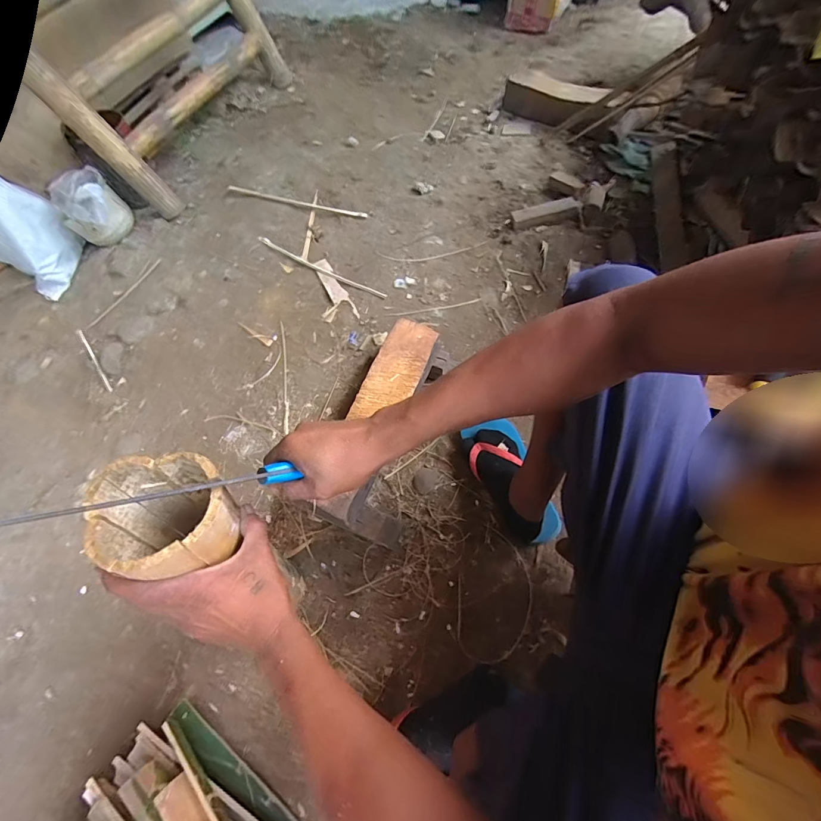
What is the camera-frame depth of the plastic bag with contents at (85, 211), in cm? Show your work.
Opposite edges: (61, 174), (120, 241)
Physical size across the view ~ 25.9 cm
Size in pixels = sqrt((120 - 61)**2 + (241 - 174)**2) = 89 px
Focal length ~ 400 px
Distance from the camera = focal length * physical size / size in pixels = 400 * 25.9 / 89 = 116.4 cm
